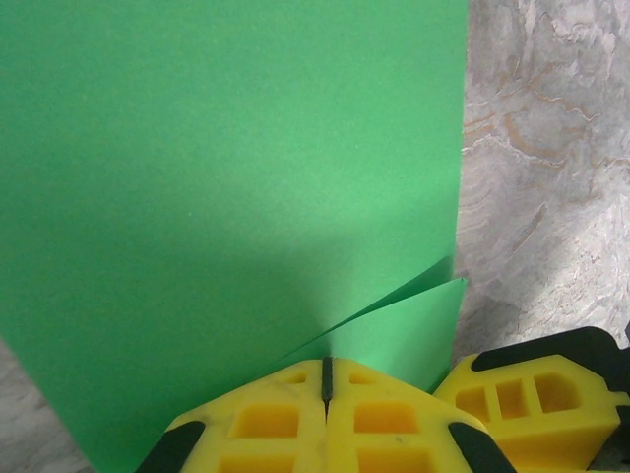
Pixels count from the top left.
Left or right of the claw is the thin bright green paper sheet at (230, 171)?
It's left for the thin bright green paper sheet at (230, 171).

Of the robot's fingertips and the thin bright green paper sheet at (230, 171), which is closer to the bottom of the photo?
The robot's fingertips are closer to the bottom edge than the thin bright green paper sheet at (230, 171).

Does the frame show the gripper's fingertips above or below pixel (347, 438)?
The gripper's fingertips appear above pixel (347, 438) in the frame.

